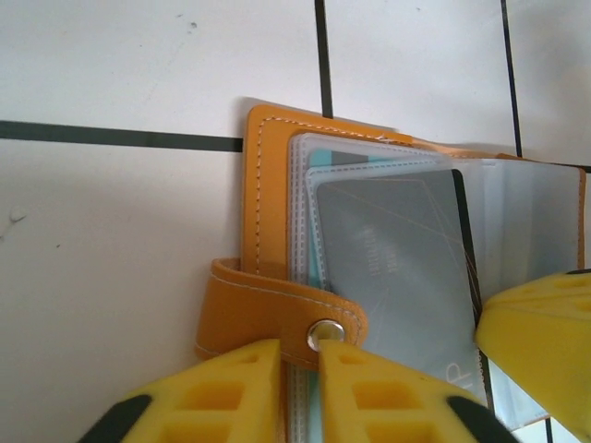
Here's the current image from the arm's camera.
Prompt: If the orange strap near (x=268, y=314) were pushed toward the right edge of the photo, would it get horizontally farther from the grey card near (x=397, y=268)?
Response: no

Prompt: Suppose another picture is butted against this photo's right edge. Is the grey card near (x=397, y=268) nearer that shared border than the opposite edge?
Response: yes

